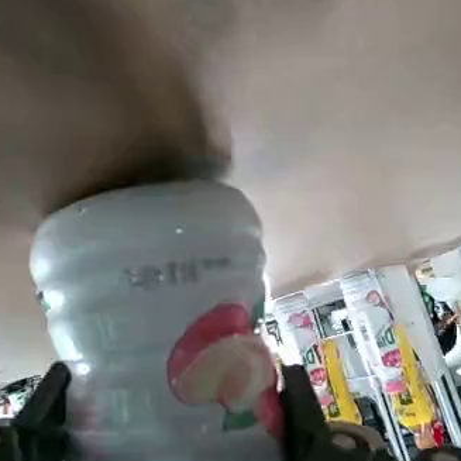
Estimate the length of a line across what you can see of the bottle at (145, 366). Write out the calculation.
Actual span ≈ 4.3 cm
Edges: (72, 374), (270, 353)
Span in pixels = √((270 − 72)² + (374 − 353)²) = 199 px
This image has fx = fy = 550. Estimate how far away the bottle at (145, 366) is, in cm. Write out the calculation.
Distance from the camera = focal length × actual span ÷ span in pixels = 550 × 4.3 ÷ 199 = 11.9 cm
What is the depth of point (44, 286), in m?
0.121
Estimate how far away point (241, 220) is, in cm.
12.4
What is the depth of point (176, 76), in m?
0.093
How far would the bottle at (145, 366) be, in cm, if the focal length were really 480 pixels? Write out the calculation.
Distance from the camera = focal length × actual span ÷ span in pixels = 480 × 4.3 ÷ 199 = 10.4 cm
